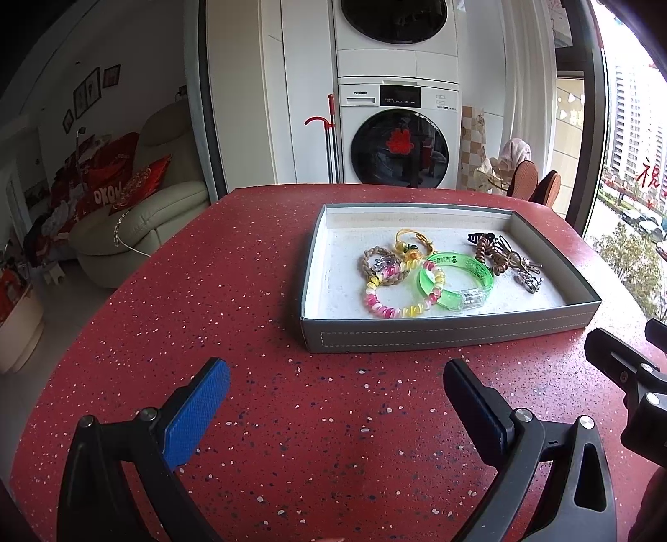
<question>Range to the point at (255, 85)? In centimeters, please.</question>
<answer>82.5 centimeters</answer>
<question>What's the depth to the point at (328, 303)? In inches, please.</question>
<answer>9.1 inches</answer>
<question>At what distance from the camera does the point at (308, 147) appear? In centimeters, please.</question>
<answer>125.8 centimeters</answer>
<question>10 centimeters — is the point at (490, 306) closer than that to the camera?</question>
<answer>Nope</answer>
